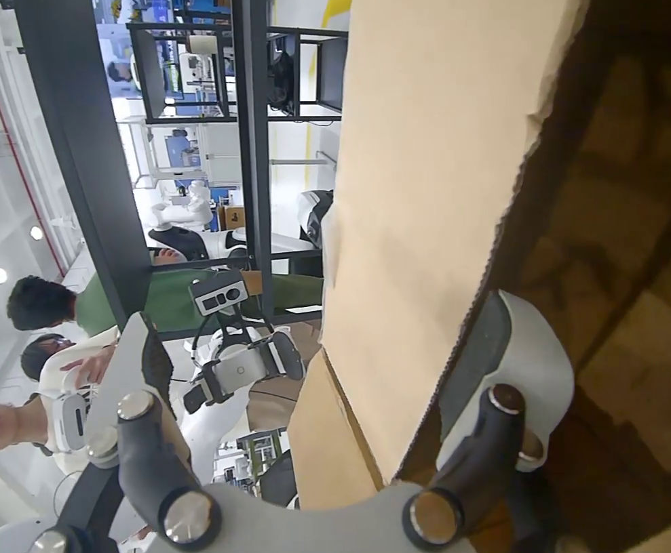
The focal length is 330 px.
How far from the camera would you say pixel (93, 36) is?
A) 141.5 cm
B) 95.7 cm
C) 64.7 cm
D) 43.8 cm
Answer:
C) 64.7 cm
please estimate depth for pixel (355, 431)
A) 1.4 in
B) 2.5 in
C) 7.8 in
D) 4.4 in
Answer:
C) 7.8 in
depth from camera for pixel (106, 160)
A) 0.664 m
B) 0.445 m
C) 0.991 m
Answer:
A) 0.664 m
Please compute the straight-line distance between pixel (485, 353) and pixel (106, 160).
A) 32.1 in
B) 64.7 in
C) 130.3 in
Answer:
A) 32.1 in
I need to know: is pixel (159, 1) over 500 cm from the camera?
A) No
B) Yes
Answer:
A) No
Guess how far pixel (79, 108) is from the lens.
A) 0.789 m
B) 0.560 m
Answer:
B) 0.560 m
